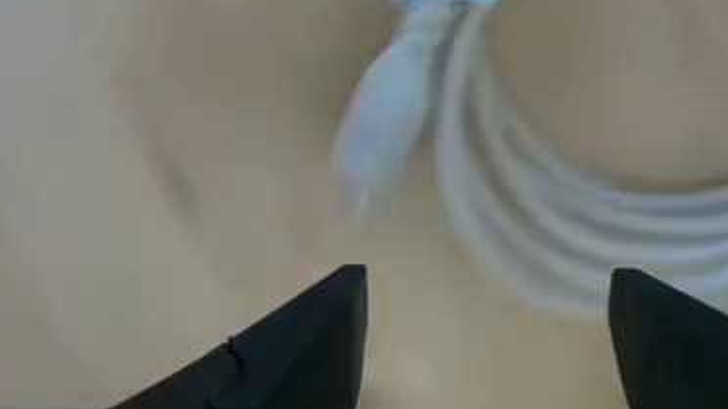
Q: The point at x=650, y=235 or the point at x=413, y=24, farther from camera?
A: The point at x=650, y=235 is further.
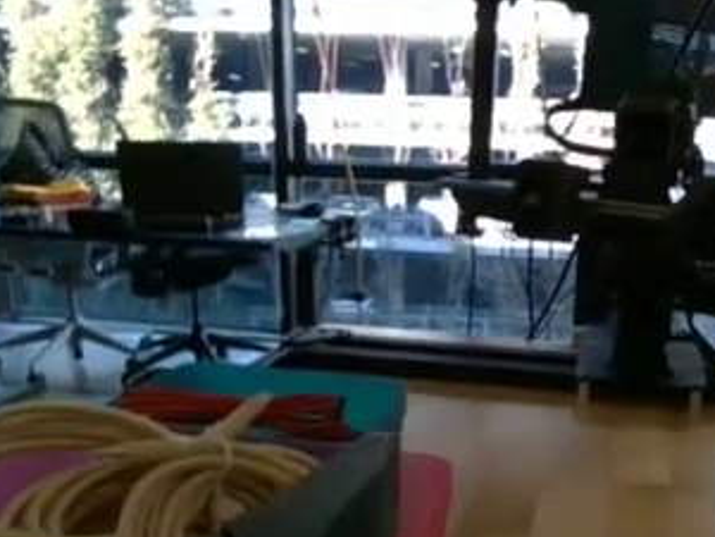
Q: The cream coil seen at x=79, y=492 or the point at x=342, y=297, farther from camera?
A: The point at x=342, y=297 is further.
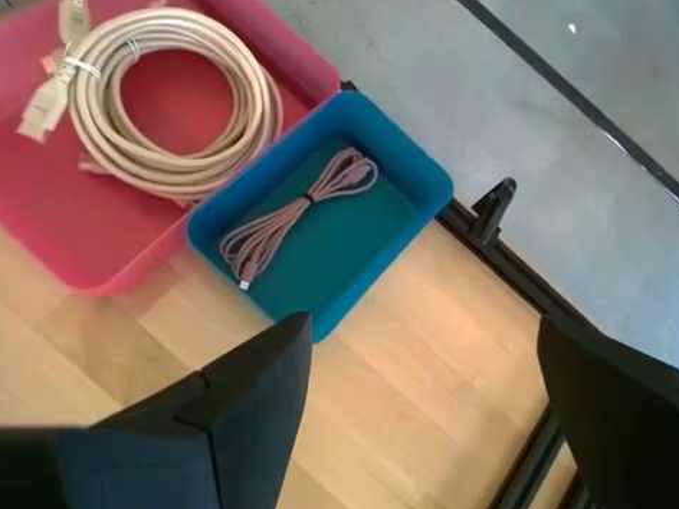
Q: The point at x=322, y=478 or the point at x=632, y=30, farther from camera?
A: The point at x=632, y=30 is further.
